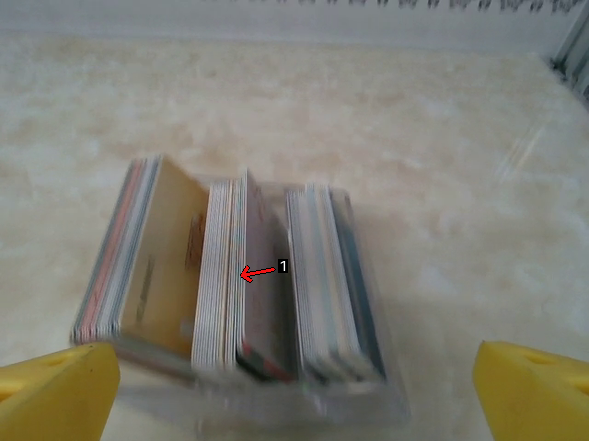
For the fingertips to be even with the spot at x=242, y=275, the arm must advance 4 cm.
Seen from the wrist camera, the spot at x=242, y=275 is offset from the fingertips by 2 cm to the left.
